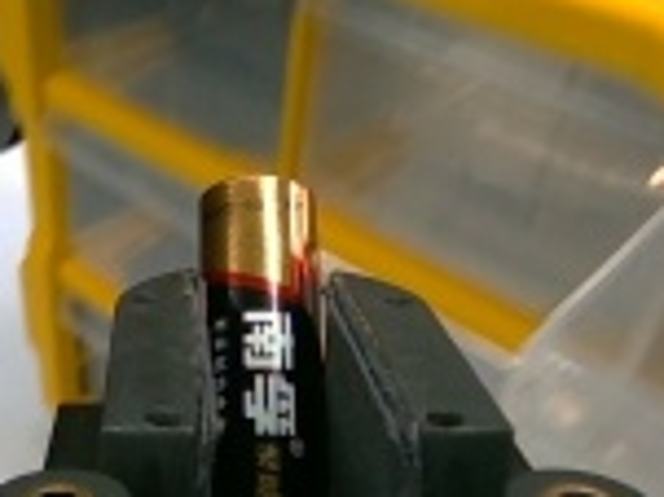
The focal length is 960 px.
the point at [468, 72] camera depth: 25.1 cm.
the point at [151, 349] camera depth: 8.3 cm.
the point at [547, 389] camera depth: 16.3 cm.
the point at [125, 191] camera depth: 36.4 cm.
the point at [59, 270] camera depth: 43.3 cm.
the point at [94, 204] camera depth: 40.3 cm.
